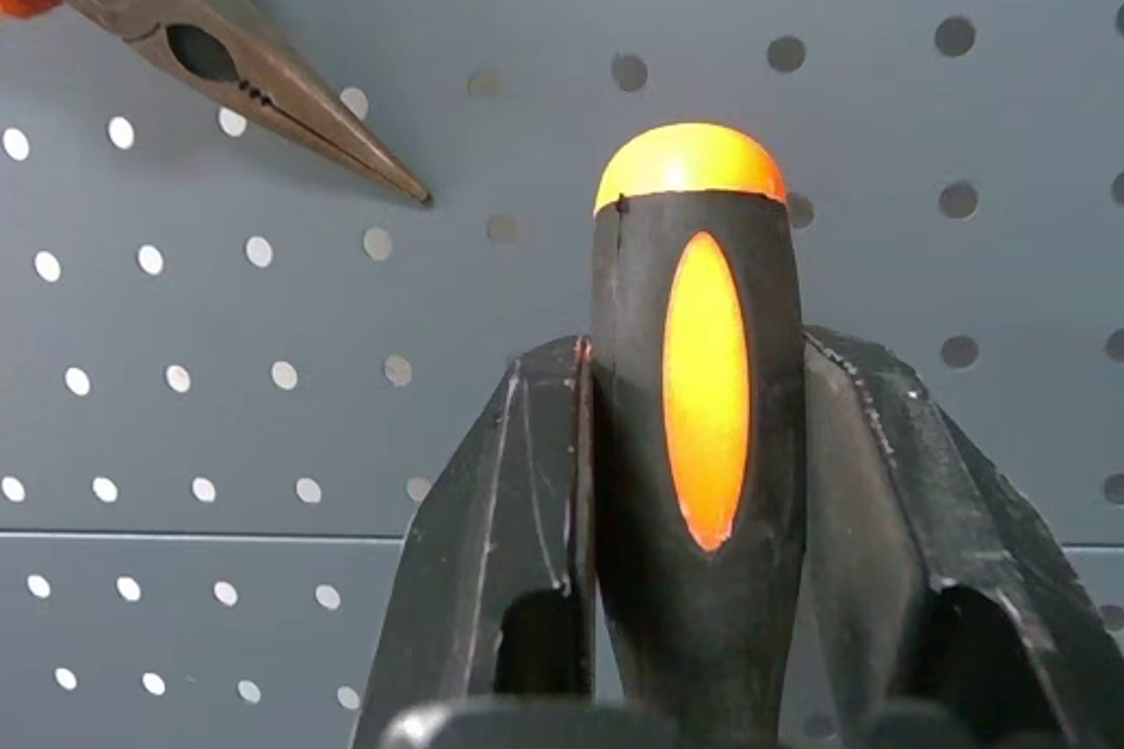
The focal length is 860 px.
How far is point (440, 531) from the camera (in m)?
0.07
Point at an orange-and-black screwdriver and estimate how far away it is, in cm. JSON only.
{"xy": [696, 414], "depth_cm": 8.8}
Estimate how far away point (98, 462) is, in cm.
17.7
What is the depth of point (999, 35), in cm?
13.1
